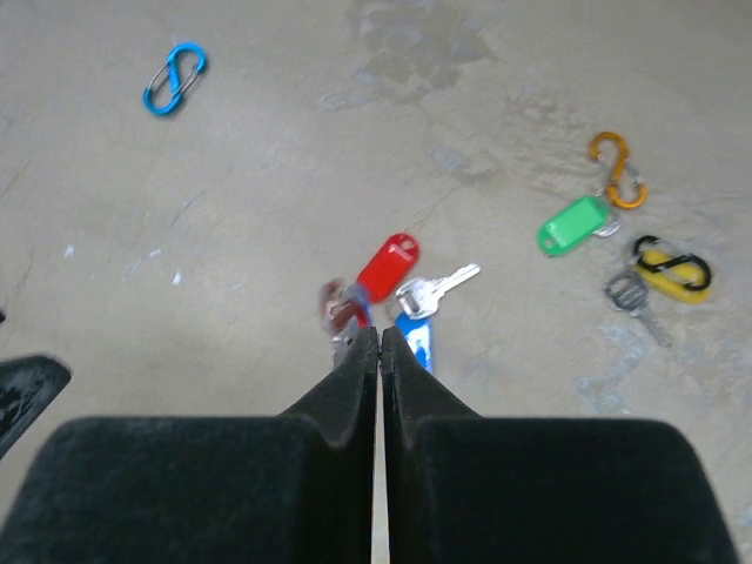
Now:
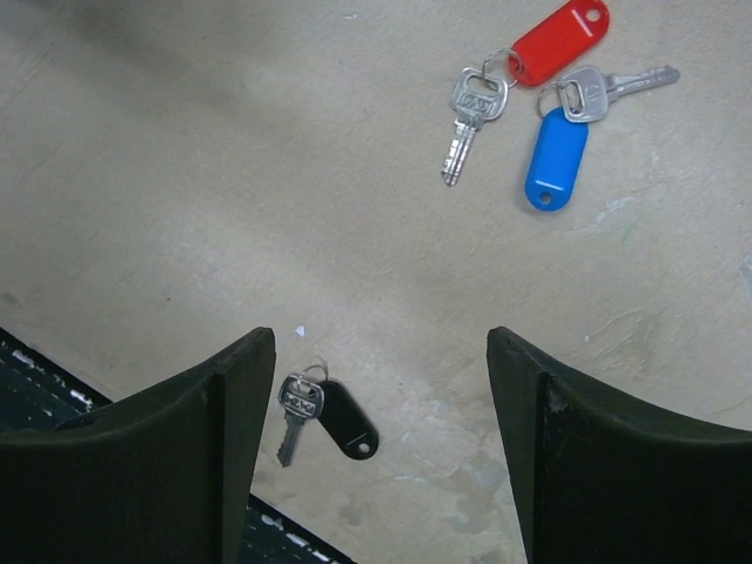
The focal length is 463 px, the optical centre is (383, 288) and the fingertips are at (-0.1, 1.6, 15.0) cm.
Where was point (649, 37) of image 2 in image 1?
[450, 248]
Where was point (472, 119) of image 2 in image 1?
[343, 336]
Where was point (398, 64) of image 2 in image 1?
[278, 310]
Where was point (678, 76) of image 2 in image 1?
[480, 269]
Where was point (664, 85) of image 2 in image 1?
[472, 277]
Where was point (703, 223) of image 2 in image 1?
[537, 364]
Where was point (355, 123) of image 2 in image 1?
[257, 361]
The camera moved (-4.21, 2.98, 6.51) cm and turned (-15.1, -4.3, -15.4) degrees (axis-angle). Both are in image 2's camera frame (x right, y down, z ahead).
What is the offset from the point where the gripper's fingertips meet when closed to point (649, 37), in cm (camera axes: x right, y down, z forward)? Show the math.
Same point in image 1: (450, 248)
Lens distortion: small
Corrected for the turn = (450, 248) rotated by (15.1, 4.3, 15.4) degrees = (516, 145)
Parallax in x = 516 - 649 = -133 px
Pixels from centre = 516 - 383 = 133 px
Depth = (focal length * move right - pixels from centre * move ahead) / parallax = (463 * (-4.21) - 133 * 6.51) / (-133) = (-1949.23 - 865.83) / (-133) = -2815.06 / (-133) = 21.2 cm
Right of the camera ≈ 12.3 cm
Down from the camera ≈ -11.7 cm
From the fingertips = (right, down, depth) - fingertips = (12.3, -11.7, 21.2) - (-0.1, 1.6, 15.0) = (12.4, -13.3, 6.2) cm
If I closed now, would that point be between the fingertips? no
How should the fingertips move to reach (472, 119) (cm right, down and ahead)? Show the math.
Same point in image 1: (343, 336)
Lens distortion: small
Corrected for the turn = (343, 336) rotated by (15.1, 4.3, 15.4) degrees = (383, 207)
Parallax in x = 383 - 472 = -89 px
Pixels from centre = 383 - 383 = 0 px
Depth = (focal length * move right - pixels from centre * move ahead) / parallax = (463 * (-4.21) - 0 * 6.51) / (-89) = (-1949.23 - 0) / (-89) = -1949.23 / (-89) = 21.9 cm
Right of the camera = (x - centre x) * depth / focal length = (472 - 383) * 21.9 / 463 = 4.2 cm
Down from the camera = (y - centre y) * depth / focal length = (119 - 288) * 21.9 / 463 = -8.0 cm
From the fingertips = (right, down, depth) - fingertips = (4.2, -8.0, 21.9) - (-0.1, 1.6, 15.0) = (4.3, -9.6, 6.9) cm
If I closed now, would that point be between the fingertips? no
